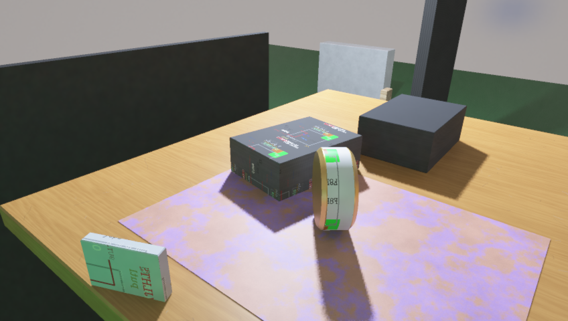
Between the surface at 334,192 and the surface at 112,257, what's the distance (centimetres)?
19.6 centimeters.
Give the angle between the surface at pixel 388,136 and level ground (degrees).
90°.
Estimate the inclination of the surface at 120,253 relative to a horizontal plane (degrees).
90°.
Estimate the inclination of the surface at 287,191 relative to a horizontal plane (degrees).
90°.
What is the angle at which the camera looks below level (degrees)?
25°.
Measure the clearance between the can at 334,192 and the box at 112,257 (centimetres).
14.3 centimeters.
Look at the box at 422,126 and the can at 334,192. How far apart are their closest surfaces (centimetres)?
14.6 centimeters.
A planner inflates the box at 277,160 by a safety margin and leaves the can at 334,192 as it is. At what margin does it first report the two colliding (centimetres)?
2.7 centimeters.
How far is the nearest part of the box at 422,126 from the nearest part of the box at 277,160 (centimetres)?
3.9 centimeters.
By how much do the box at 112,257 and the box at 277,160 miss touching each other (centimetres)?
17.1 centimeters.
